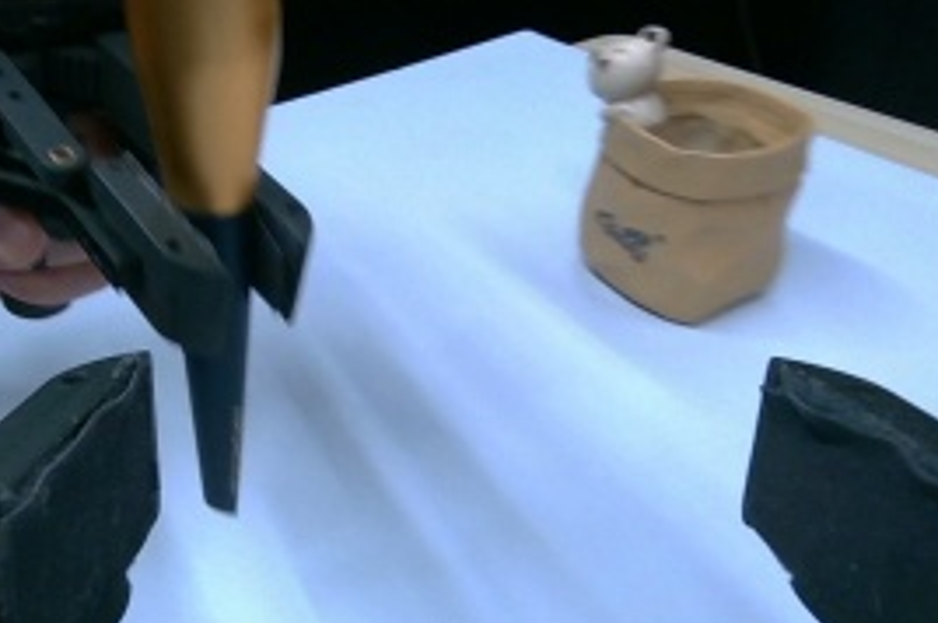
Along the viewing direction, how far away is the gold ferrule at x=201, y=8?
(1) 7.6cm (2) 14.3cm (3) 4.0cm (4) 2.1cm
2
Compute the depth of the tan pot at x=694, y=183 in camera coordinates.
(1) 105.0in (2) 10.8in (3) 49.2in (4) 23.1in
2
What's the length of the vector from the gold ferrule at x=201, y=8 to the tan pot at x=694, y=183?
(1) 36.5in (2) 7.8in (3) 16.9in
2
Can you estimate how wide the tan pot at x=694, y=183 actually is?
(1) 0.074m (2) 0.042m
1
